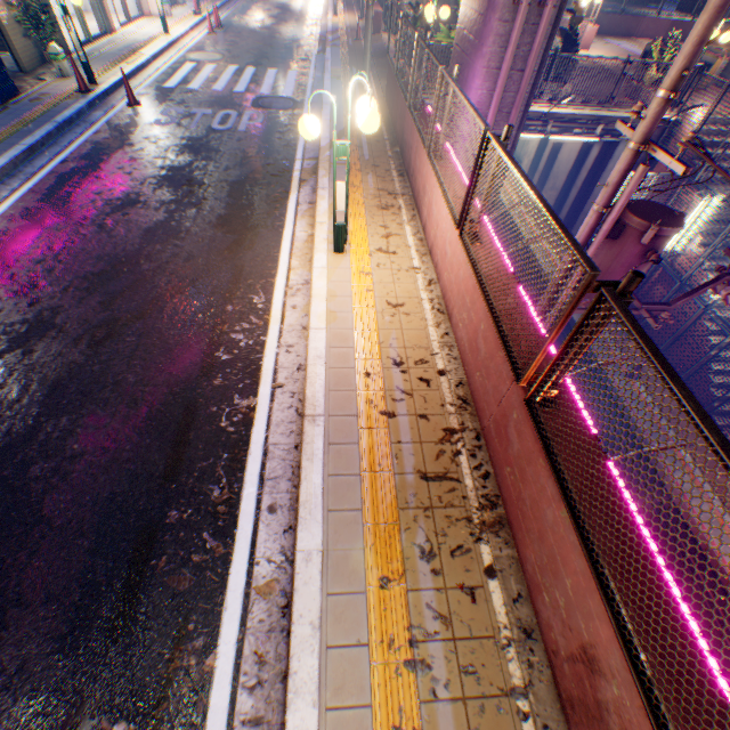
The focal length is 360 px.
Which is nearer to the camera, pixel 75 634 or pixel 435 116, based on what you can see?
pixel 75 634

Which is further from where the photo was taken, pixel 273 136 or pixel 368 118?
pixel 273 136

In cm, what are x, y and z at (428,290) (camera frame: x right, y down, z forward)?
(98, -115, 564)

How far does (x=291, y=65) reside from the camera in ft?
47.6

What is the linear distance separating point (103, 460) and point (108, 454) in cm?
7

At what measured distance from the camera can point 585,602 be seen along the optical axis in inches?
93.6

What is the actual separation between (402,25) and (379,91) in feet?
12.3

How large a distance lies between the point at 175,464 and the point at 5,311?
3.68m

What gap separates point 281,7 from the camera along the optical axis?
2364 cm

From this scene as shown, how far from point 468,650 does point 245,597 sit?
1.86 meters

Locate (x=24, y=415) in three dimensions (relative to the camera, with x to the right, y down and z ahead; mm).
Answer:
(-3797, 566, 4070)

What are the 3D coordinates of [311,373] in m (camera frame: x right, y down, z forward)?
(-0.65, 0.10, 4.46)

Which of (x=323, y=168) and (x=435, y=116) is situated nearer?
(x=435, y=116)

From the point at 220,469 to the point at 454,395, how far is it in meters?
2.75

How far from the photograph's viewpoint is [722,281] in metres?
6.37

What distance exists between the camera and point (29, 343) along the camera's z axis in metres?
4.72

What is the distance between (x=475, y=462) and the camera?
12.6 ft

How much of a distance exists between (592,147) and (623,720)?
67.0 ft

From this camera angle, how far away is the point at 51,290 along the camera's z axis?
212 inches

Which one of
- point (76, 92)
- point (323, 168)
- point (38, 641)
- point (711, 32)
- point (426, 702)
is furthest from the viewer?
point (76, 92)

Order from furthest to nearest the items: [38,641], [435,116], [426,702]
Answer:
[435,116]
[38,641]
[426,702]

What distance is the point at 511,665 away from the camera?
2795 mm

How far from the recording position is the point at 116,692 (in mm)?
2701
